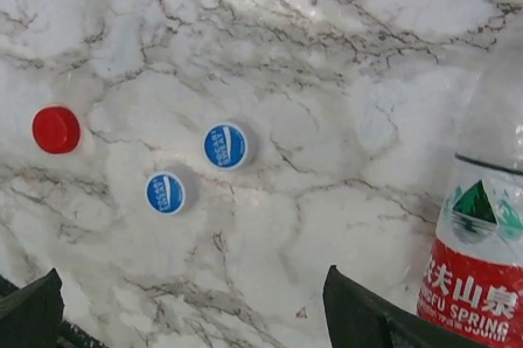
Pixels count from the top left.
[request] The blue cap at 165,187 sits on which side of the fingers, left or right?
[A] left
[B] right
[reply] [A]
[request] The bottle at 502,280 sits on which side of the fingers, left or right?
[A] left
[B] right
[reply] [B]
[request] The red cap at 56,129 sits on which side of the fingers, left or right?
[A] left
[B] right
[reply] [A]
[request] The red label at 517,310 sits on which side of the fingers, left or right?
[A] left
[B] right
[reply] [B]
[request] Along the tool's pointing axis, how far past the tip is the blue cap at 165,187?
[A] 8 cm
[B] 19 cm
[C] 30 cm
[D] 12 cm
[reply] [D]
[request] Give the along-axis distance from the fingertip plane to the bottle at 502,280.
[A] 2 cm
[B] 1 cm
[reply] [A]
[request] Quick check: fingertips to the red cap at 56,129, along the approach axis, how far?
[A] 9 cm
[B] 16 cm
[C] 4 cm
[reply] [B]
